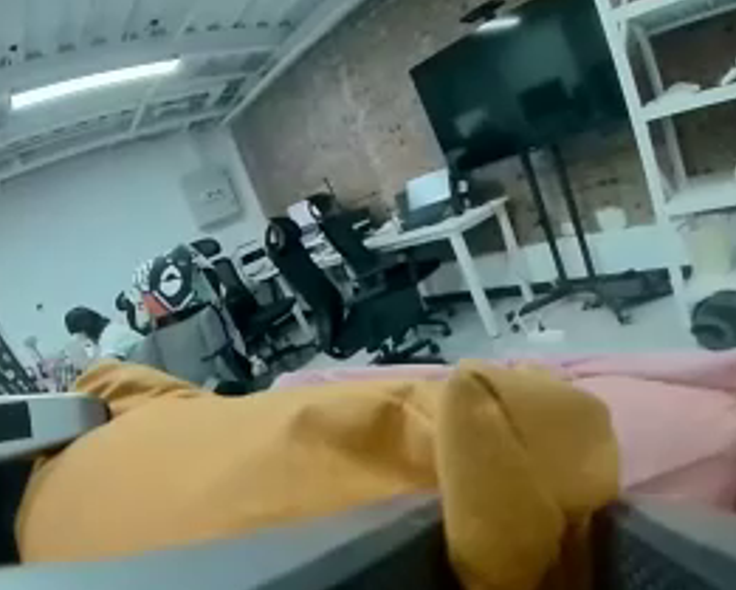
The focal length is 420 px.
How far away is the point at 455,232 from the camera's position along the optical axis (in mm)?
2343

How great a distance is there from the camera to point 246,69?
13.951ft

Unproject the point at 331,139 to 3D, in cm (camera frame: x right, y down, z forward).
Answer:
(-37.7, -137.9, 386.5)

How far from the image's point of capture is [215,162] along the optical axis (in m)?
5.203

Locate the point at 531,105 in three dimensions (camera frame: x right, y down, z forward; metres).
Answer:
(0.768, -0.965, 1.919)

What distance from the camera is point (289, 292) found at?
14.156ft

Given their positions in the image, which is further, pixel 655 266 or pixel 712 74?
pixel 655 266

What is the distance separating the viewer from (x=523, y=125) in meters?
2.007

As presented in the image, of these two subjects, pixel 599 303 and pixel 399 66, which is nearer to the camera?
pixel 599 303

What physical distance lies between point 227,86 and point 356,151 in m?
1.891

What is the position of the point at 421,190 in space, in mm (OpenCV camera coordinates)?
(332, -692, 2807)

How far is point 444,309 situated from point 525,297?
79.0cm

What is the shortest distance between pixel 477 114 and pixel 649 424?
2272 mm

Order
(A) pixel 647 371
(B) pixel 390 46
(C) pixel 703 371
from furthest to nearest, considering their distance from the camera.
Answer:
(B) pixel 390 46 → (A) pixel 647 371 → (C) pixel 703 371

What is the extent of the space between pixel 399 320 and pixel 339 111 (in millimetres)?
2157

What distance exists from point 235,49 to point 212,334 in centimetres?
259.6

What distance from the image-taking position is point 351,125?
3602mm

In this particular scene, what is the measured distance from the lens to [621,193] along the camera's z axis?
2.082m

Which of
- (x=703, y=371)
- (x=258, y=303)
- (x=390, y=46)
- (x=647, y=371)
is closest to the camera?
(x=703, y=371)

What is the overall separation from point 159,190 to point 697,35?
5.176 m

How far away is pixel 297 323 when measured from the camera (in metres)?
4.633

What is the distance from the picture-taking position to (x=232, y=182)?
530.5 cm

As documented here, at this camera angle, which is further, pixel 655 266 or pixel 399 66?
pixel 399 66
